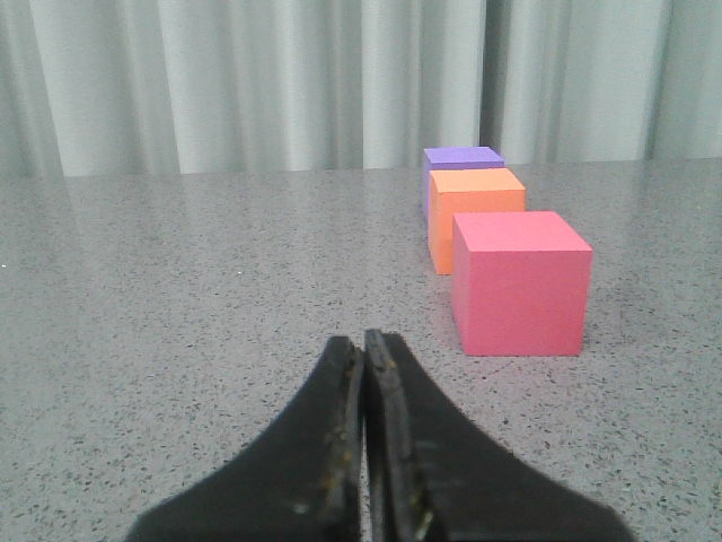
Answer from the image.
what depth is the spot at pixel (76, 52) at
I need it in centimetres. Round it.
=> 65 centimetres
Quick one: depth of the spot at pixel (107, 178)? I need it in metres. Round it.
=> 0.68 metres
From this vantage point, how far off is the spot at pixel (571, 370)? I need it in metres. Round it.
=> 0.28 metres
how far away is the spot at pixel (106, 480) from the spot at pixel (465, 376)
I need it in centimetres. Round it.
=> 17 centimetres
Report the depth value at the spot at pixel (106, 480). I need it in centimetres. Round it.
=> 22 centimetres
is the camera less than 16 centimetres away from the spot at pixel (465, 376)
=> nope
